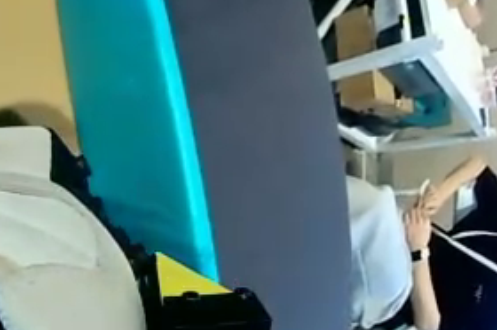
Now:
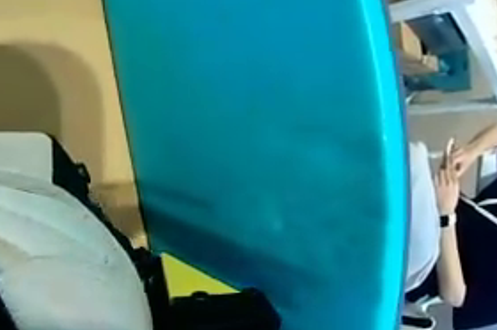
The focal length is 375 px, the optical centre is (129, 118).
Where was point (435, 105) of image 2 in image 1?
[416, 141]
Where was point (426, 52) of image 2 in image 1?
[400, 96]
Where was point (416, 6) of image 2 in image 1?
[387, 55]
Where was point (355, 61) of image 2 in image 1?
[184, 211]
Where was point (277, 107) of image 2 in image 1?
[158, 222]
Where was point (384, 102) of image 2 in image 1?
[197, 232]
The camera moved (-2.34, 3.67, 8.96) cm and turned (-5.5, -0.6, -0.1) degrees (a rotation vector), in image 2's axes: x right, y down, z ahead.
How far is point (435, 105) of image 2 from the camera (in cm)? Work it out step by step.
Match in image 1: (416, 141)
Lens distortion: too large to triangulate
Estimated depth ~ 121.7 cm
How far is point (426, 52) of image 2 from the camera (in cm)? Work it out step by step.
Match in image 1: (400, 96)
Lens distortion: too large to triangulate
Estimated depth ~ 84.2 cm
